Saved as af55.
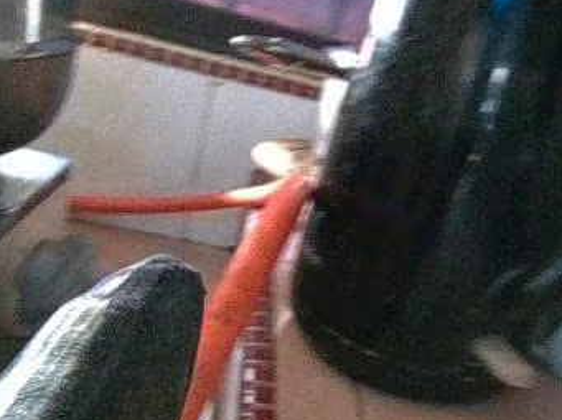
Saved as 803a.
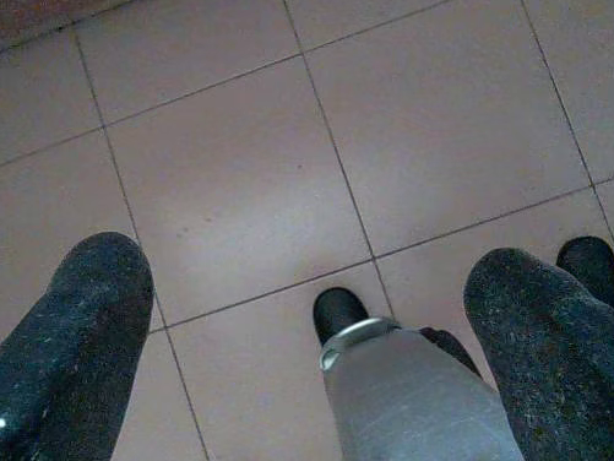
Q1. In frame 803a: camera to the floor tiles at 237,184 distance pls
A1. That's 25.7 inches.

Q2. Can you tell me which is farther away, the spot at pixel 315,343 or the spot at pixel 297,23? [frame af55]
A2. The spot at pixel 297,23, by depth.

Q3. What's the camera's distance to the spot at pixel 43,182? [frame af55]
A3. Around 21.5 inches.

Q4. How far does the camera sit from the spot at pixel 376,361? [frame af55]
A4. Its depth is about 13.5 inches.

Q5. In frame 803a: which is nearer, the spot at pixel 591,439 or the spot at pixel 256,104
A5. Pretty sure it's the spot at pixel 591,439.

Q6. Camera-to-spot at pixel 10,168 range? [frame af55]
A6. It's 21.7 inches away.

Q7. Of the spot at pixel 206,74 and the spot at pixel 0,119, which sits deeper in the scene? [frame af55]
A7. The spot at pixel 206,74, I'd say.

